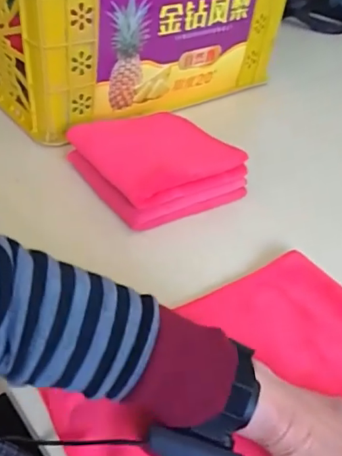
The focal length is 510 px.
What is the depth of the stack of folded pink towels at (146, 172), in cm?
63.9
